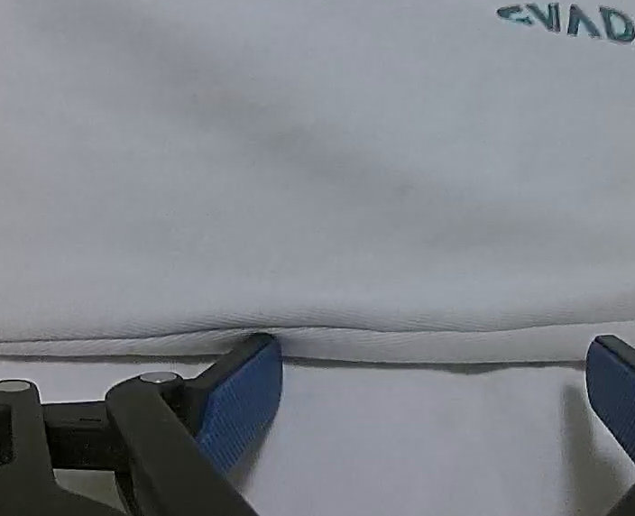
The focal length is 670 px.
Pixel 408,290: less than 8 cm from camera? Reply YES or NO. NO.
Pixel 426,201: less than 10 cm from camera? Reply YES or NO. NO.
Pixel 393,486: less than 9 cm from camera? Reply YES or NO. NO.
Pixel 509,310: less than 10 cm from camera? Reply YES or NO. NO.
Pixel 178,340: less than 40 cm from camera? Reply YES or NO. YES.
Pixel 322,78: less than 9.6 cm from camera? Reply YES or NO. NO.
